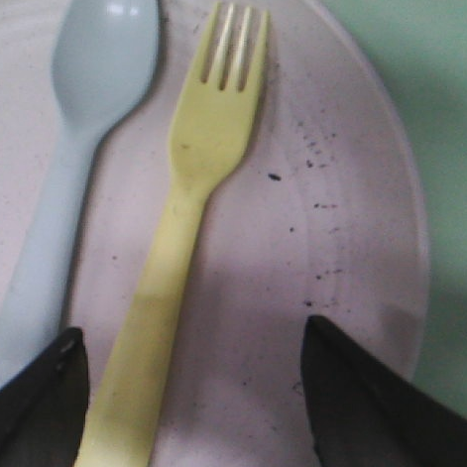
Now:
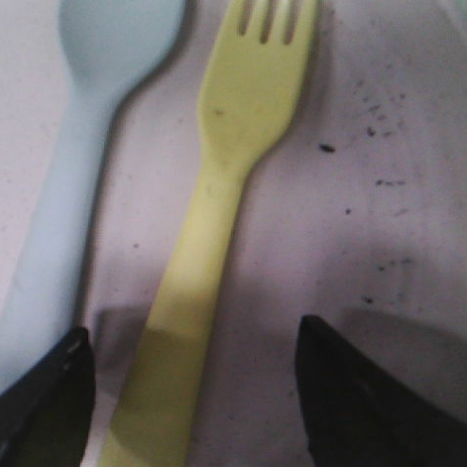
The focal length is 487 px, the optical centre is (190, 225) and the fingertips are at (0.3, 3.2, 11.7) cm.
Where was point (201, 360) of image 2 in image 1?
[168, 355]
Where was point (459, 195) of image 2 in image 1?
[378, 217]
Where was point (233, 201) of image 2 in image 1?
[195, 220]
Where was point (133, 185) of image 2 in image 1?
[112, 207]
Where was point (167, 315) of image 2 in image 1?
[140, 317]
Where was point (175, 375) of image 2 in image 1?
[146, 367]
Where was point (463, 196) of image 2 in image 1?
[380, 218]
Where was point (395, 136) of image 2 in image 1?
[328, 167]
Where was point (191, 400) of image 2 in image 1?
[160, 388]
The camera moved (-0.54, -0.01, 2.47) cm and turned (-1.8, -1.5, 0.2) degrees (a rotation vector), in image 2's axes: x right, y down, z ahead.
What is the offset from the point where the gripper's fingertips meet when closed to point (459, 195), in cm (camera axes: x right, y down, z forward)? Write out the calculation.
Same point in image 1: (378, 217)
Lens distortion: small
Corrected for the turn = (378, 217) rotated by (1.8, 1.5, -0.2) degrees = (393, 201)
Shift in x = 393 − 459 = -66 px
Pixels from centre = 393 − 190 = 203 px
Depth = (focal length × move right − pixels from centre × move ahead) / shift = (487 × (-0.54) − 203 × 2.47) / (-66) = (-262.98 − 501.41) / (-66) = -764.39 / (-66) = 11.6 cm
Right of the camera = (x − centre x) × depth / focal length = (459 − 190) × 11.6 / 487 = 6.4 cm
Down from the camera = (y − centre y) × depth / focal length = (195 − 225) × 11.6 / 487 = -0.7 cm
Offset = (right, down, depth) − fingertips = (6.4, -0.7, 11.6) − (0.3, 3.2, 11.7) = (6.1, -3.9, -0.1) cm
Between the fingers? no
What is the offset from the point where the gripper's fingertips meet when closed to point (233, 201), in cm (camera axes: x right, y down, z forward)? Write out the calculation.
Same point in image 1: (195, 220)
Lens distortion: small
Corrected for the turn = (195, 220) rotated by (1.8, 1.5, -0.2) degrees = (208, 205)
Shift in x = 208 − 233 = -25 px
Pixels from centre = 208 − 190 = 18 px
Depth = (focal length × move right − pixels from centre × move ahead) / shift = (487 × (-0.54) − 18 × 2.47) / (-25) = (-262.98 − 44.46) / (-25) = -307.44 / (-25) = 12.3 cm
Right of the camera = (x − centre x) × depth / focal length = (233 − 190) × 12.3 / 487 = 1.1 cm
Down from the camera = (y − centre y) × depth / focal length = (201 − 225) × 12.3 / 487 = -0.6 cm
Offset = (right, down, depth) − fingertips = (1.1, -0.6, 12.3) − (0.3, 3.2, 11.7) = (0.8, -3.8, 0.6) cm
Between the fingers? no
